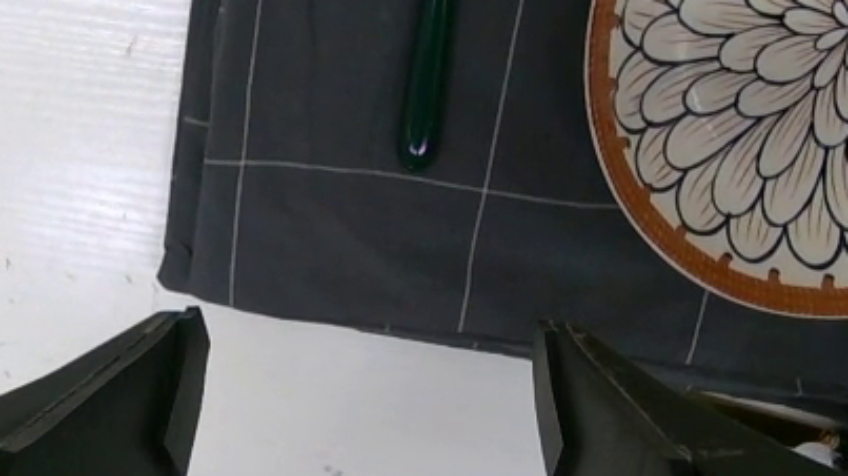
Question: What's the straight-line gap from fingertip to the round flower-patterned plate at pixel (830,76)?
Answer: approx. 9.4 inches

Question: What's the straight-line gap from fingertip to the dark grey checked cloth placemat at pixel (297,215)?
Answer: approx. 7.4 inches

